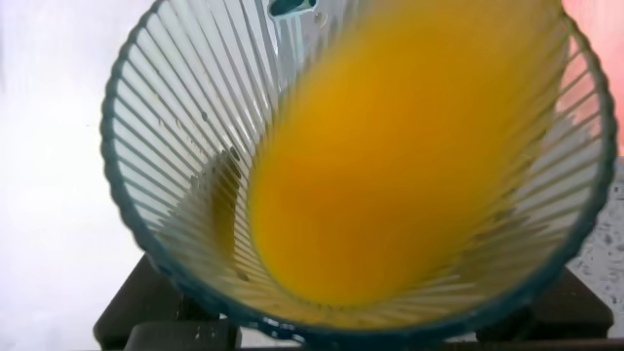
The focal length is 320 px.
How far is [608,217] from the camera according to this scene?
0.165 m

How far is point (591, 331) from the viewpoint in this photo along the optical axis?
0.219 ft

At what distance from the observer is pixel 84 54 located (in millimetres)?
284

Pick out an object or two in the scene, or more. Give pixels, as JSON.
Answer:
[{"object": "orange liquid", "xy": [391, 167]}, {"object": "cup", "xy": [185, 146]}]

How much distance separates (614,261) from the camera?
164mm

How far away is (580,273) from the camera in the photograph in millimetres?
174

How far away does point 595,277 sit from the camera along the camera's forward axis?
17.0 cm
